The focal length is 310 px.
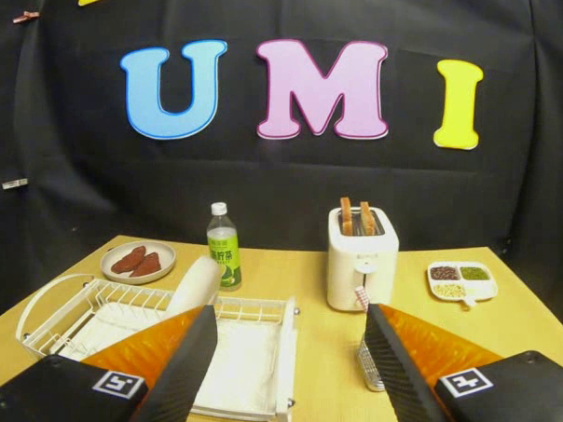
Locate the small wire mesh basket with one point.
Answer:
[370,365]

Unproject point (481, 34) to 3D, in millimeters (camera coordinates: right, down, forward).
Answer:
(604, -606, 619)

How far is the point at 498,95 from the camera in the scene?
68.9 cm

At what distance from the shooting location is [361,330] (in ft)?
1.596

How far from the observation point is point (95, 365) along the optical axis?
8.0 cm

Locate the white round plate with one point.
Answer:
[196, 284]

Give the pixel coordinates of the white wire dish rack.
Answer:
[252, 363]

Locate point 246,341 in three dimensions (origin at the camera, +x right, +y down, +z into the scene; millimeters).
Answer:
(-60, 248, 460)

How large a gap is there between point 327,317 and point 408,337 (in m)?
0.459

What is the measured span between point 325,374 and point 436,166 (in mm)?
689

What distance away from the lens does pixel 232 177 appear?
32.26 inches

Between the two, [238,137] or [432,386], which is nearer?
[432,386]

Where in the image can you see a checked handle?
(361, 297)

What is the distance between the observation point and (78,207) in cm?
89.6

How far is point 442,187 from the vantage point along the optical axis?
31.63 inches

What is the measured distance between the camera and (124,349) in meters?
0.096

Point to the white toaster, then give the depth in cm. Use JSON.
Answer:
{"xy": [362, 261], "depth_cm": 48.7}

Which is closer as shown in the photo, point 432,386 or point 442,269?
point 432,386

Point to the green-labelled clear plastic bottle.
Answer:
[223, 244]

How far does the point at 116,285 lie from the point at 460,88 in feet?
3.315

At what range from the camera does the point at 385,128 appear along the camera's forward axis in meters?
0.751

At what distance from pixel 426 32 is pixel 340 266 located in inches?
29.77
